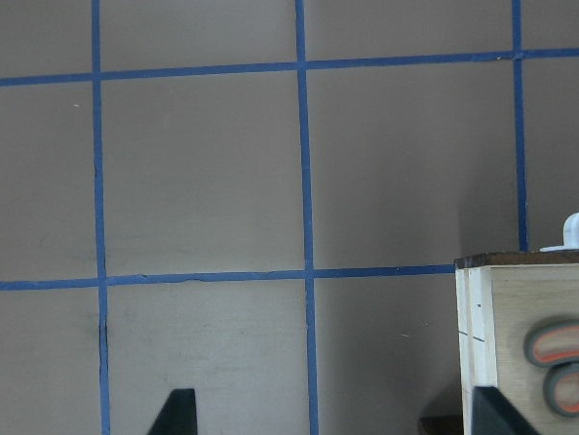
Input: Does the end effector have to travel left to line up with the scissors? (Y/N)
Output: N
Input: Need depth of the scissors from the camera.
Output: roughly 0.387 m
